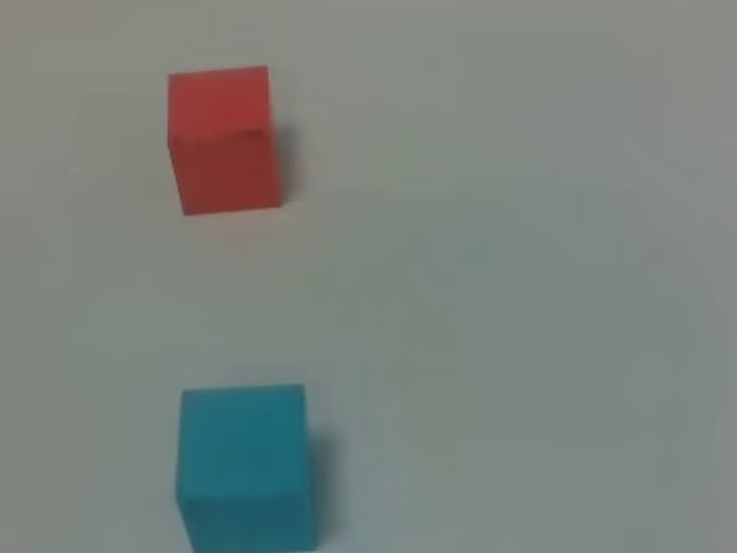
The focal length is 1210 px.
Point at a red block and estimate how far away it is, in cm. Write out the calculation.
Location: (223, 140)
Endpoints: (215, 71), (229, 210)
Size in pixels = √((229 - 215)² + (210 - 71)²) = 140 px
Actual size ≈ 5.3 cm
Depth = focal length · actual size / size in pixels = 1210 · 5.3 / 140 = 45.8 cm
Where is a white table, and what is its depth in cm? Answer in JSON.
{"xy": [610, 344], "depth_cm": 42.6}
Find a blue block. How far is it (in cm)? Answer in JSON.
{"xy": [249, 465], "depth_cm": 36.7}
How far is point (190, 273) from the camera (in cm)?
46.7
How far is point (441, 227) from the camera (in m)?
0.469
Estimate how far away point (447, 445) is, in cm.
40.7
